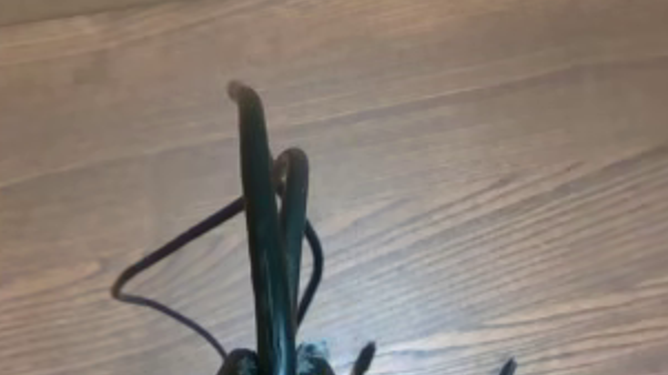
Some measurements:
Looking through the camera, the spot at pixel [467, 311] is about 24.0 inches away.
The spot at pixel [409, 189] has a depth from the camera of 25.6 inches.
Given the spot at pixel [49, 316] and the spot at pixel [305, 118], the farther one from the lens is the spot at pixel [305, 118].
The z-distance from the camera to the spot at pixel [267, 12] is 28.3 inches.
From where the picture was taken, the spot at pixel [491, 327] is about 23.9 inches away.
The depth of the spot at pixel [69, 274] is 22.8 inches.
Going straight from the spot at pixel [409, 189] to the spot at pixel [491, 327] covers 5.3 inches.
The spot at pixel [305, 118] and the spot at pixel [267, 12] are 5.1 inches apart.
